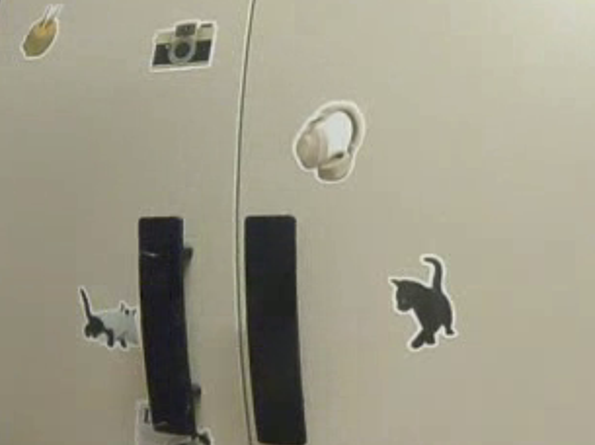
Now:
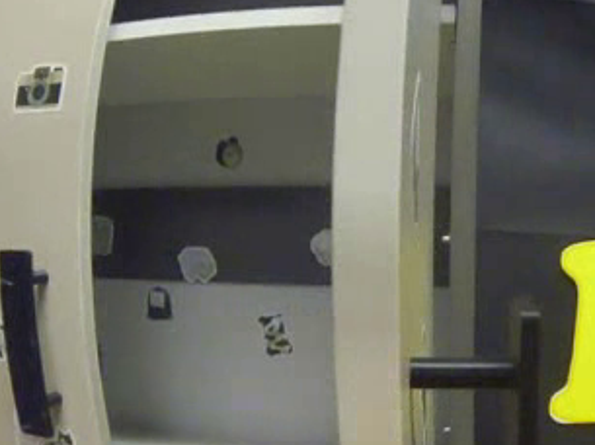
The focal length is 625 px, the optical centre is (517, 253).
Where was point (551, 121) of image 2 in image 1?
out of view
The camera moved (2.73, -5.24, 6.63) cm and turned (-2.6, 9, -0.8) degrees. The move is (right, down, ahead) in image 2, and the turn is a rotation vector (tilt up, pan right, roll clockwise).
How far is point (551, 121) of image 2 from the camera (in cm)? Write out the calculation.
Match in image 1: out of view, so can't triangulate
Depth ≈ 75.0 cm
